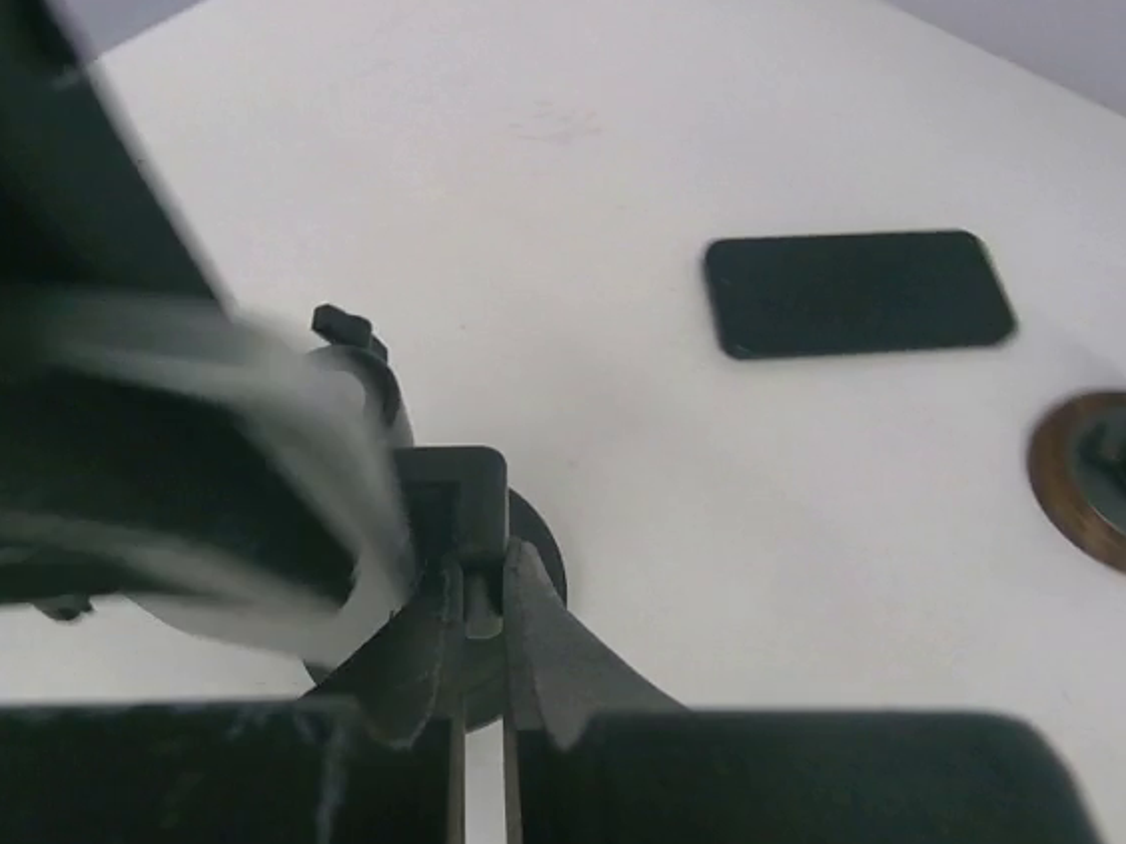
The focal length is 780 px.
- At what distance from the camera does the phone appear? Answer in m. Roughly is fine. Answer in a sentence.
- As far as I can tell, the phone is 0.39 m from the camera.
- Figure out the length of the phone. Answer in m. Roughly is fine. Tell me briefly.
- Taking its longest dimension, the phone measures about 0.14 m.
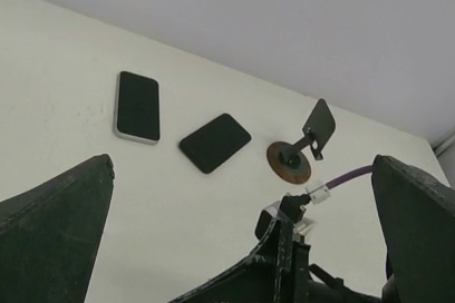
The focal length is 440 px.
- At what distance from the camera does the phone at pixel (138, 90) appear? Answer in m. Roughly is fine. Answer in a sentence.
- As far as I can tell, the phone at pixel (138, 90) is 0.73 m from the camera.
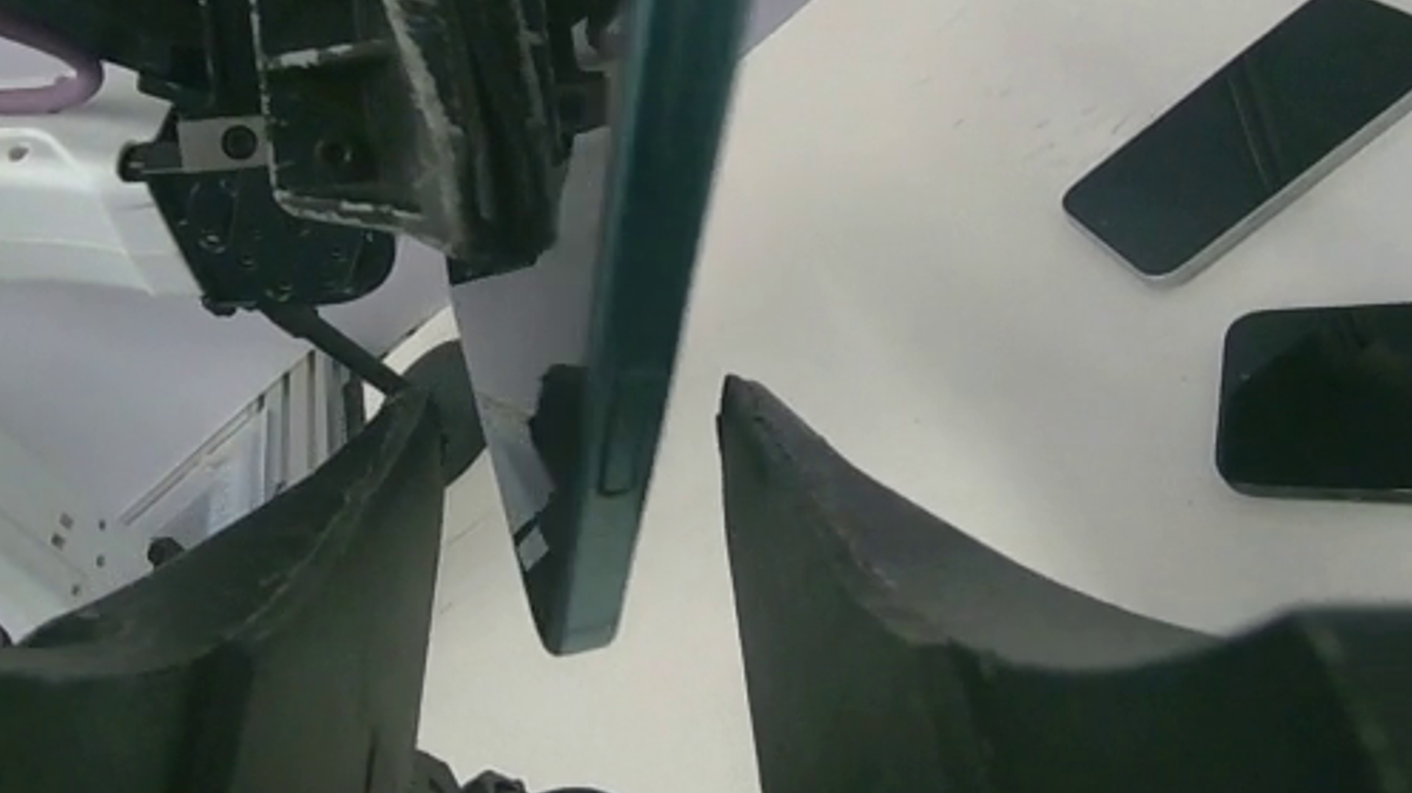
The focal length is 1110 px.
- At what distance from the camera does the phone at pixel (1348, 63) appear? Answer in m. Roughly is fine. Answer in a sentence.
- As far as I can tell, the phone at pixel (1348, 63) is 0.44 m from the camera.
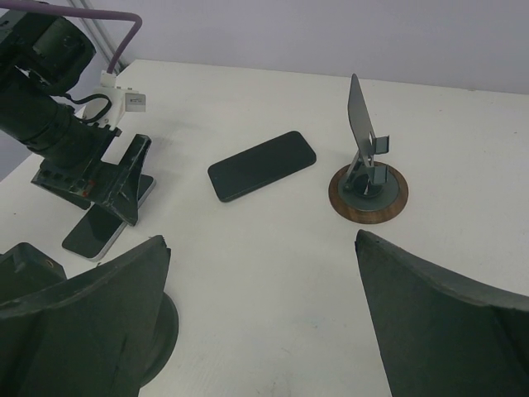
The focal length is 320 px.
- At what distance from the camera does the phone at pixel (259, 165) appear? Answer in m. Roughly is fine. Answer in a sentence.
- As far as I can tell, the phone at pixel (259, 165) is 0.45 m from the camera.
